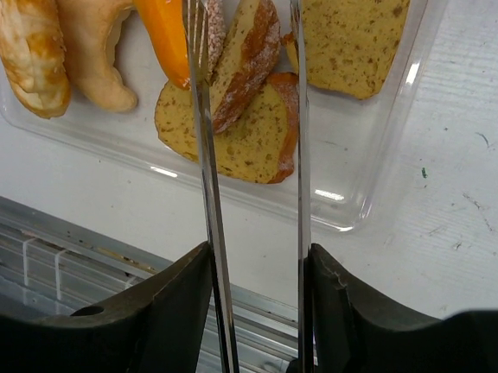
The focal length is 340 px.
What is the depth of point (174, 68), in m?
0.212
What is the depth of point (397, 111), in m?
0.250
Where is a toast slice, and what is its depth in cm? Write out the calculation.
Location: (353, 36)
Edge pixels: (306, 49), (396, 49)
Size in the image = 396 − 306 = 90 px
Actual size ≈ 5.9 cm
Depth = focal length × actual size / size in the image = 340 × 5.9 / 90 = 22.3 cm
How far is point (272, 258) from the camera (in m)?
0.315
